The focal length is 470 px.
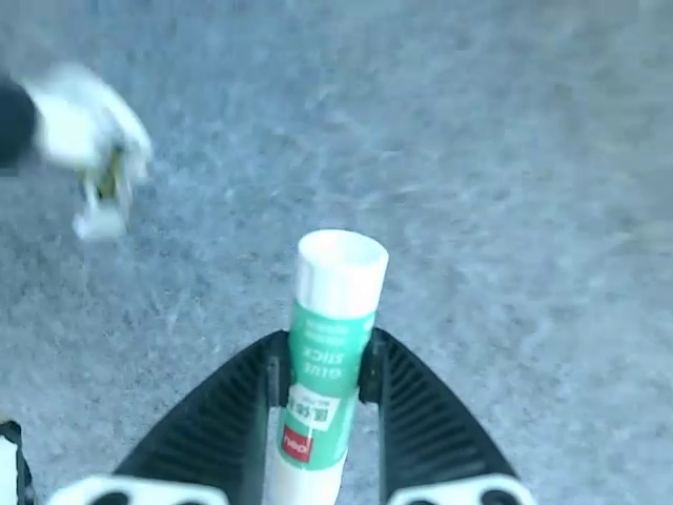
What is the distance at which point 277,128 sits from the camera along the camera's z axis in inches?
7.68

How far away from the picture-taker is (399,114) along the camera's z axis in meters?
0.192

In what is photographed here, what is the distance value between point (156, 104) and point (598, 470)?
27.1cm

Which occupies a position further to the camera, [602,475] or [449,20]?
[602,475]

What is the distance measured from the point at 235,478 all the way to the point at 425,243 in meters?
0.144

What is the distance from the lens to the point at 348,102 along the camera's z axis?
191 mm

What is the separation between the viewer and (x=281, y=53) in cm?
18.6

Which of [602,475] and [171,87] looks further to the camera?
[602,475]

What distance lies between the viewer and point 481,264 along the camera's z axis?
21.1 centimetres

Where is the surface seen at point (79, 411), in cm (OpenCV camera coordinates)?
(-13.4, 7.9, 23.6)

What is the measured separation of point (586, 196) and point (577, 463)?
13.7 cm

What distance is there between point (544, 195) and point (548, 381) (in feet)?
0.297

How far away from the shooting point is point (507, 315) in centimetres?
21.8

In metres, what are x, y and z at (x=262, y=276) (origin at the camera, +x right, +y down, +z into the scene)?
(-0.040, 0.010, 0.215)

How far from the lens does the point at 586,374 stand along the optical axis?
22.7 cm

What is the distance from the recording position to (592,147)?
0.641 feet

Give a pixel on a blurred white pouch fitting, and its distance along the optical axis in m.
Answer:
(89,130), 0.147 m
